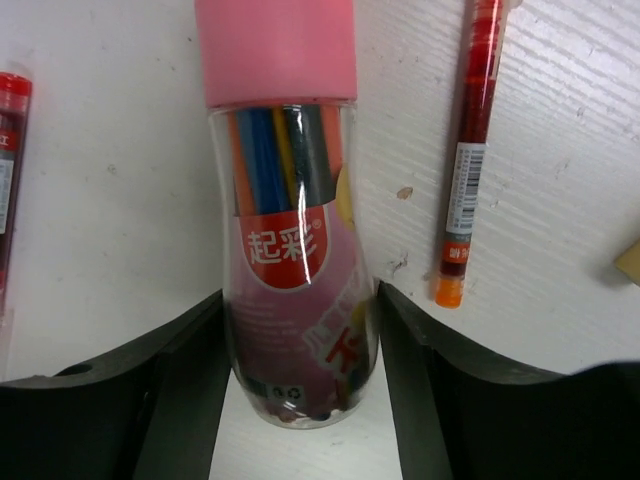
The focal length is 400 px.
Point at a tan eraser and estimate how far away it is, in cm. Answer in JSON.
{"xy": [625, 265], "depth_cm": 13.8}
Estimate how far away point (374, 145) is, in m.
0.13
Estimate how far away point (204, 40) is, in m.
0.10
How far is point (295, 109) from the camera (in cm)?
10.3
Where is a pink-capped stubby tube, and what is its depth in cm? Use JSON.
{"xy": [278, 57], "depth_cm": 9.9}
